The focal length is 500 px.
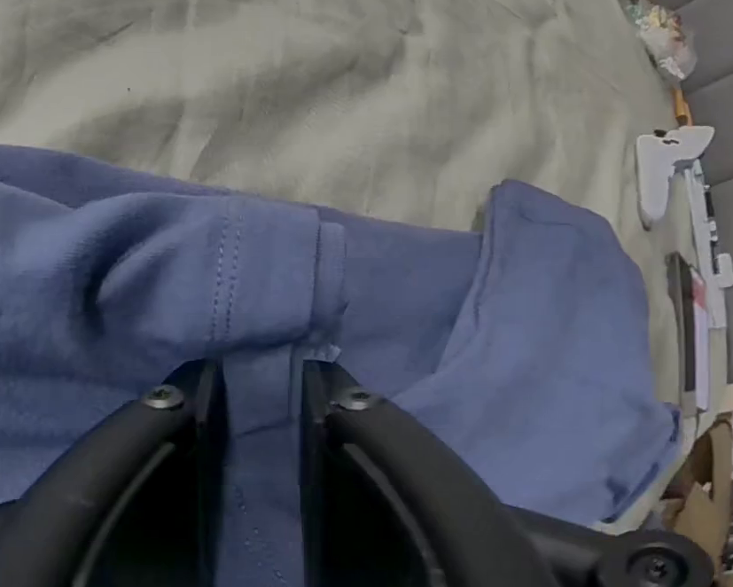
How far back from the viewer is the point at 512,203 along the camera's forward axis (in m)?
0.211

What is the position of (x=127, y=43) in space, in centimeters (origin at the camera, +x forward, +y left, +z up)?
(10.8, 6.1, 6.3)

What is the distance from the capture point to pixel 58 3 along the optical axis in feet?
0.307

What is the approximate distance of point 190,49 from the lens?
0.122 meters

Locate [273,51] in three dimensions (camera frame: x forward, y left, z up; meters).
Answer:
(0.144, 0.028, 0.075)

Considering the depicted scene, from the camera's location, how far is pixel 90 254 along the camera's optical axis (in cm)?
9.3

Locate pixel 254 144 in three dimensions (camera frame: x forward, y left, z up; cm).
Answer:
(13.5, 3.1, 4.2)

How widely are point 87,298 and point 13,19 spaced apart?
7.0cm

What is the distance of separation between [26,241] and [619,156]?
0.428 metres

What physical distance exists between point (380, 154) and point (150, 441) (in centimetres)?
12.8

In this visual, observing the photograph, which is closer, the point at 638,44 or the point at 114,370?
the point at 114,370

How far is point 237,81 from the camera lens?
5.25 inches

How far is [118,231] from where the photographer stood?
97 mm

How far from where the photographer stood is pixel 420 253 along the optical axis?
169 millimetres

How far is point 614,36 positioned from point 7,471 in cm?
62.1

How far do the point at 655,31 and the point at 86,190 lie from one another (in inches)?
30.87

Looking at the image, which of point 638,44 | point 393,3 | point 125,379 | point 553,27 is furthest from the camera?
point 638,44

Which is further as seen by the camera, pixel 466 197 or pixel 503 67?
pixel 503 67

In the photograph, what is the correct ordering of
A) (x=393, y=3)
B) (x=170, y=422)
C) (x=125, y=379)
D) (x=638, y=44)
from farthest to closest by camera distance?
(x=638, y=44) → (x=393, y=3) → (x=125, y=379) → (x=170, y=422)

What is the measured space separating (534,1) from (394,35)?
0.213 metres

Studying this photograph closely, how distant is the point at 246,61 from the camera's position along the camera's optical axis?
13.6cm

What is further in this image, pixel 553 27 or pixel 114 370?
pixel 553 27

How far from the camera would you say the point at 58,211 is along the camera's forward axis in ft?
0.302
